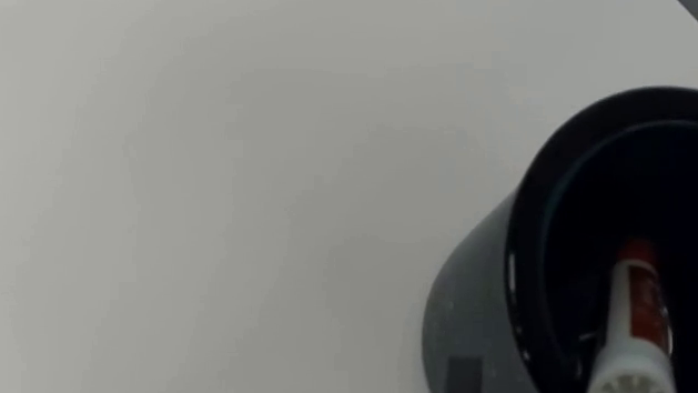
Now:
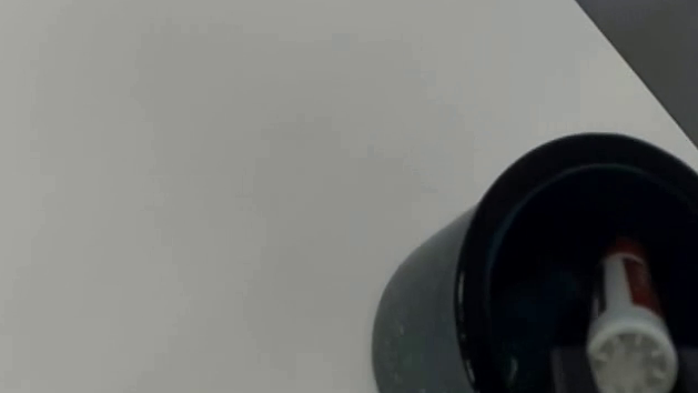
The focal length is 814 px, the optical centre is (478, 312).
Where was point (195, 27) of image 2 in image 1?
[249, 10]
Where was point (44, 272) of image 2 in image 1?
[101, 268]
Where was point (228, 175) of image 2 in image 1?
[288, 162]
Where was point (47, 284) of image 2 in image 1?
[104, 281]
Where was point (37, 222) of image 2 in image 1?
[92, 216]
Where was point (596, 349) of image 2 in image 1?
moved
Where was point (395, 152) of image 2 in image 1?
[462, 132]
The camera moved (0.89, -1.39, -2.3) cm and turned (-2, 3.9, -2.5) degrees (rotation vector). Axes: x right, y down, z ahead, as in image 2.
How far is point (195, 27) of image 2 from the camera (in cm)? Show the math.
In image 1: (249, 10)
Lens distortion: small
Corrected for the turn = (249, 10) rotated by (2, -3.9, 2.5) degrees = (199, -41)
Parallax in y = -41 − 27 = -68 px
Pixels from centre = -41 − 312 = -353 px
Depth = (focal length × move down − pixels from centre × move ahead) / parallax = (814 × (-1.39) − (-353) × (-2.3)) / (-68) = (-1131.46 − 811.9) / (-68) = -1943.36 / (-68) = 28.6 cm
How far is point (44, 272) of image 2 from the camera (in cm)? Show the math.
In image 1: (101, 268)
Lens distortion: small
Corrected for the turn = (101, 268) rotated by (2, -3.9, 2.5) degrees = (33, 219)
Parallax in y = 219 − 272 = -53 px
Pixels from centre = 219 − 312 = -93 px
Depth = (focal length × move down − pixels from centre × move ahead) / parallax = (814 × (-1.39) − (-93) × (-2.3)) / (-53) = (-1131.46 − 213.9) / (-53) = -1345.36 / (-53) = 25.4 cm
